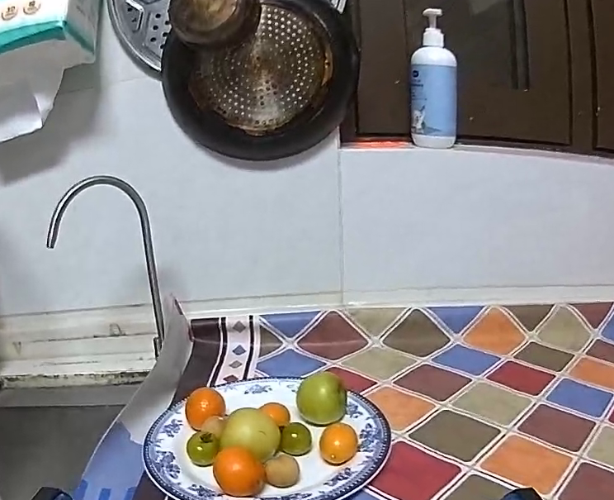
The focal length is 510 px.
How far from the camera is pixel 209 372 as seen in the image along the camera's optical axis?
0.577 meters

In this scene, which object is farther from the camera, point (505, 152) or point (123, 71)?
point (505, 152)

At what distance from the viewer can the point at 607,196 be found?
657 millimetres

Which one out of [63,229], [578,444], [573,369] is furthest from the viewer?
[63,229]

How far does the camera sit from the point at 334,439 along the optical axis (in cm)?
39.6

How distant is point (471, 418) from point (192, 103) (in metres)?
0.456

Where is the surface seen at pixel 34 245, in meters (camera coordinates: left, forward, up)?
(0.370, 0.624, 0.020)

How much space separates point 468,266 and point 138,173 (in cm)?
44.9

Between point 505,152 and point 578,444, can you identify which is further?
point 505,152

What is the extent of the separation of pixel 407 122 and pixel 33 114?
48.5 cm

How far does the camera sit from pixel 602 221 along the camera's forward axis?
0.665 m

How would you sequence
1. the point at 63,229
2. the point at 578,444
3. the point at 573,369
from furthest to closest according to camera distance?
the point at 63,229 → the point at 573,369 → the point at 578,444

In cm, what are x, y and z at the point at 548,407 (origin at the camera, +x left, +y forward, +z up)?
(-25.7, 47.2, -15.4)

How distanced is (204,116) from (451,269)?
1.225 feet

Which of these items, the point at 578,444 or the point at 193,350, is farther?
the point at 193,350

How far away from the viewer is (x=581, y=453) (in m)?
0.389

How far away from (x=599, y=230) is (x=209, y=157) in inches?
22.02

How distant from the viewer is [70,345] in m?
0.639

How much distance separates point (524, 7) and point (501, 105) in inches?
6.55

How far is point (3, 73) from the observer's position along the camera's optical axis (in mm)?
486

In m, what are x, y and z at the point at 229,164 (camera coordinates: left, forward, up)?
(0.094, 0.621, 0.107)

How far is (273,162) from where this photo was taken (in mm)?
624

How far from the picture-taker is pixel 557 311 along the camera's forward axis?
2.131 feet
